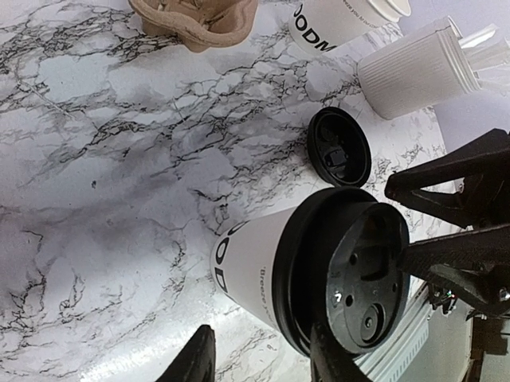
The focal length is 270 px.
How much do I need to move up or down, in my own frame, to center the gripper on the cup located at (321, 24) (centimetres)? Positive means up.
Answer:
+15.3
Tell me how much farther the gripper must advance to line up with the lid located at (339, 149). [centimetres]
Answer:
22.0
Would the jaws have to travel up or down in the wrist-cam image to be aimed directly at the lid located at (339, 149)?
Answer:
up
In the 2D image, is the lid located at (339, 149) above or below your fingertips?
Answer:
above
